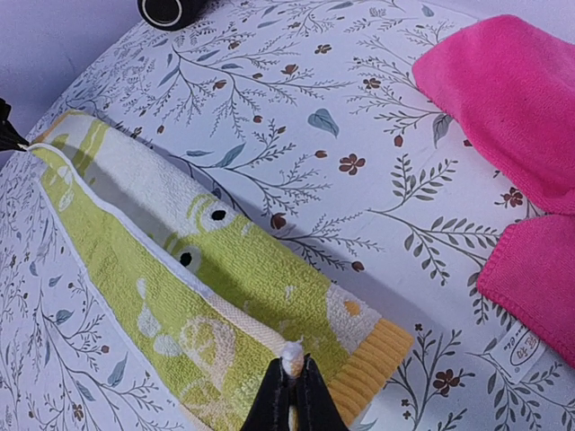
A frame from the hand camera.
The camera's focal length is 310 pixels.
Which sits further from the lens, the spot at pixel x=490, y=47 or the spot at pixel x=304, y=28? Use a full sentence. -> Comparing the spot at pixel x=304, y=28 with the spot at pixel x=490, y=47, the object at greater depth is the spot at pixel x=304, y=28.
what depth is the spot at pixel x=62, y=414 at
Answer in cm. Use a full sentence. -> The spot at pixel x=62, y=414 sits 17.2 centimetres from the camera.
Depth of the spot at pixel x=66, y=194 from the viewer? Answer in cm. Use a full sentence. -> Looking through the camera, the spot at pixel x=66, y=194 is about 29.2 centimetres away.
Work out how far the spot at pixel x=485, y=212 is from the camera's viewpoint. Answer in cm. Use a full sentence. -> The spot at pixel x=485, y=212 is at a depth of 15.4 centimetres.
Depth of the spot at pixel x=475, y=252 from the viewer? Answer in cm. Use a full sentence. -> The spot at pixel x=475, y=252 appears at a camera distance of 14.7 centimetres.
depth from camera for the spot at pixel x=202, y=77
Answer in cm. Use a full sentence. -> Measured from the camera, the spot at pixel x=202, y=77 is 30.1 centimetres away.
